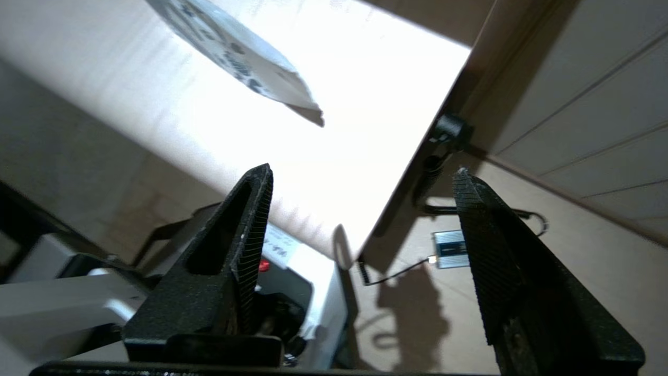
Has point 531,180 got more than 500 mm of space between it and the camera? (yes/no)
Answer:
Yes
depth from camera for point 8,115
Report lengths in millimeters. Just the number.
Answer:
1337
How far does point 26,137 lie from the point of view of this shot, in millimeters? Just the number.
Answer:
1309
which is nearer, point 150,141 or point 41,156
Answer:
point 150,141
